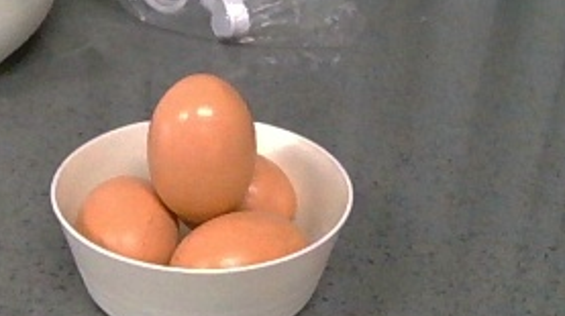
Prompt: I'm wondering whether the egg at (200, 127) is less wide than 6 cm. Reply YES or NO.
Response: YES.

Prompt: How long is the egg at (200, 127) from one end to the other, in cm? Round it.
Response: 6 cm.

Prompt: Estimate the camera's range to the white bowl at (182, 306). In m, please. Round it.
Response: 0.29 m.

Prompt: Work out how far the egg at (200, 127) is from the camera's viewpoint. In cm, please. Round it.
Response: 30 cm.

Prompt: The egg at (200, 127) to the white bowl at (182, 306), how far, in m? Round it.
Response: 0.07 m.

